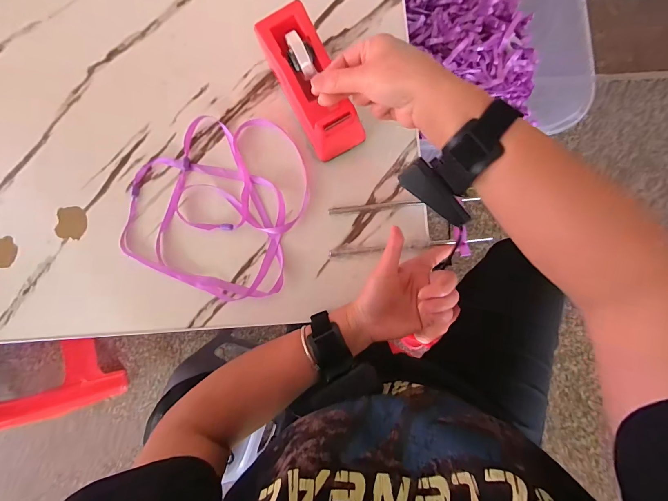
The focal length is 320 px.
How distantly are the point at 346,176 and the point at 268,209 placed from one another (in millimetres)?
103

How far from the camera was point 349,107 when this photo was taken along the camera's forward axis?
0.324 meters

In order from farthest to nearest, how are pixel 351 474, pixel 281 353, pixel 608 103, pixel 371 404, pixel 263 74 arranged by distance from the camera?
pixel 608 103 → pixel 263 74 → pixel 281 353 → pixel 371 404 → pixel 351 474

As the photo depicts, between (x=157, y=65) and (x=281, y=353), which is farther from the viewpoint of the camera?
(x=157, y=65)

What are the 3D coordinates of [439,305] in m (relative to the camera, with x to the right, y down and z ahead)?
(0.106, 0.055, 0.323)

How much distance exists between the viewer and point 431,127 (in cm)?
25.5

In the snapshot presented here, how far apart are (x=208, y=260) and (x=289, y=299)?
112mm

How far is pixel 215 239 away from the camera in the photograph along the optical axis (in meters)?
0.394

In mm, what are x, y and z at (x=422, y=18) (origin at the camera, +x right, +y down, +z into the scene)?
(173, -452, 628)

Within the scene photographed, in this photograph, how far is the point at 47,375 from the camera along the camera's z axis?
1187mm

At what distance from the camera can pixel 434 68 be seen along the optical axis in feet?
0.783

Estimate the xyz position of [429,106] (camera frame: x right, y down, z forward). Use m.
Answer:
(0.073, -0.111, 0.247)

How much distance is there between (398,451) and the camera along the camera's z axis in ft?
0.770

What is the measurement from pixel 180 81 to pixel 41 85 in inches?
9.67

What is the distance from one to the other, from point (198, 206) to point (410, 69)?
0.290m

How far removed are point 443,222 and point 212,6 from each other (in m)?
0.896

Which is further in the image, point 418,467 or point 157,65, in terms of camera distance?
point 157,65

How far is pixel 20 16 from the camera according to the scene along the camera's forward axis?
452 mm

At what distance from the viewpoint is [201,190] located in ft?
1.332

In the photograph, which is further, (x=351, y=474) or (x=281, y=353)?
(x=281, y=353)

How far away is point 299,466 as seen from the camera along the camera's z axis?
0.218 meters

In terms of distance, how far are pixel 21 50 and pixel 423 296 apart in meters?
0.645

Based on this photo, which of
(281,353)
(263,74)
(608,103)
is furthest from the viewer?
(608,103)
